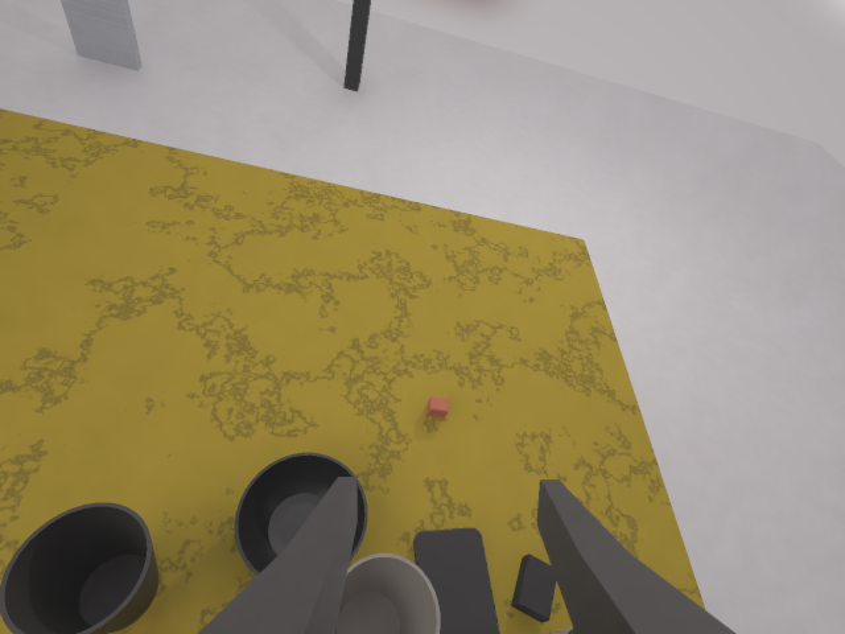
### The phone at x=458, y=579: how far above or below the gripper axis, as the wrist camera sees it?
25.9 centimetres down

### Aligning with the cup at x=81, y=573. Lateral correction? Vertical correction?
29.2 centimetres left; 19.5 centimetres down

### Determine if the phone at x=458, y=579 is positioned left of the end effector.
No

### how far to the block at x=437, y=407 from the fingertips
Approximately 40.5 centimetres

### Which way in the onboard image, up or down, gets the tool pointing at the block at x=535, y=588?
Down

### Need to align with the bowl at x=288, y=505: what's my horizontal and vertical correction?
14.5 centimetres left; 19.1 centimetres down

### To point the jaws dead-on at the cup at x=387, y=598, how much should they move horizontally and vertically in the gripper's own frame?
4.1 centimetres left; 26.0 centimetres down

